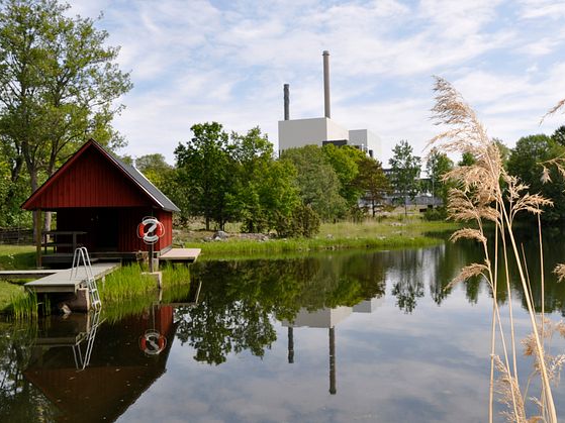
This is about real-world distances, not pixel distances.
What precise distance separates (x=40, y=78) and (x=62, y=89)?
5.84 feet

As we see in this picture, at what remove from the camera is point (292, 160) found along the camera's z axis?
51.6m

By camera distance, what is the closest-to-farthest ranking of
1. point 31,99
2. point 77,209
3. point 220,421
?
1. point 220,421
2. point 77,209
3. point 31,99

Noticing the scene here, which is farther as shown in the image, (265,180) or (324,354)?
(265,180)

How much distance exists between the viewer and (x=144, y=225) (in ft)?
53.9

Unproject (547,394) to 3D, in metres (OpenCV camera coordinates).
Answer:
(1.60, 1.10, 3.11)

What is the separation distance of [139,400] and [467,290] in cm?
1251

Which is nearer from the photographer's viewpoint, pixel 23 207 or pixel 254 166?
pixel 23 207

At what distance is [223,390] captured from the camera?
25.3ft

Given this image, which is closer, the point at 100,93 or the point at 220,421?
the point at 220,421

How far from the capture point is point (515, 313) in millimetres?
12768

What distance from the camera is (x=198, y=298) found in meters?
15.7

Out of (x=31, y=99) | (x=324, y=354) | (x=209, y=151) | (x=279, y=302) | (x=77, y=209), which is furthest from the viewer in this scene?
(x=209, y=151)

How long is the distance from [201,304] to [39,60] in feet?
59.0

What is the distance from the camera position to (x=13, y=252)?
20642mm

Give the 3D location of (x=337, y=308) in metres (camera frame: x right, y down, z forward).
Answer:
(1.49, 2.65, 14.18)

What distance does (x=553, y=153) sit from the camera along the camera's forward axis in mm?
51329

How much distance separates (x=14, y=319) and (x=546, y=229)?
48.8 metres

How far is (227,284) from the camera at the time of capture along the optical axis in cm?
1839

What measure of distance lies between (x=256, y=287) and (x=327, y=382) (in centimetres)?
979

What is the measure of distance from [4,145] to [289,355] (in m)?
24.3

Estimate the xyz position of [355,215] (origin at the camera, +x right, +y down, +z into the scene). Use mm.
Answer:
(6996, 391, 49871)

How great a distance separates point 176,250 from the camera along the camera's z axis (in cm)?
2177
